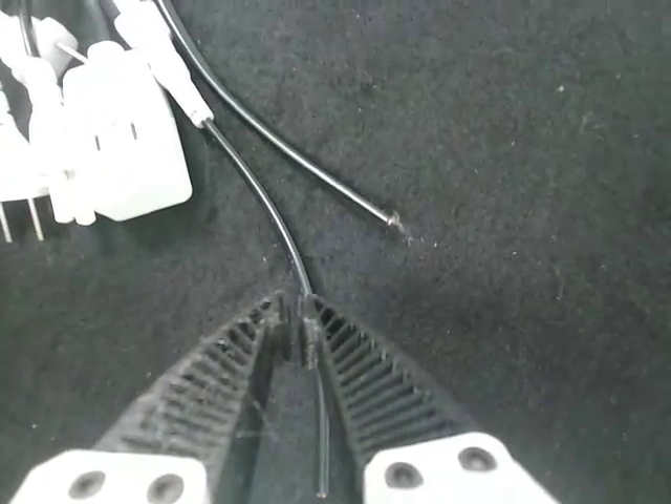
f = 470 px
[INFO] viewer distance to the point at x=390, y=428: 86 mm
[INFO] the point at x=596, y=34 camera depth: 167 mm
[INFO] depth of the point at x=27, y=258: 168 mm
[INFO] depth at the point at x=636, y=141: 163 mm
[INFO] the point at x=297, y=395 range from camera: 160 mm
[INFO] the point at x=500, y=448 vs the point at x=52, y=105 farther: the point at x=52, y=105
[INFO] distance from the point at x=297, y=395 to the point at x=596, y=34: 162 mm
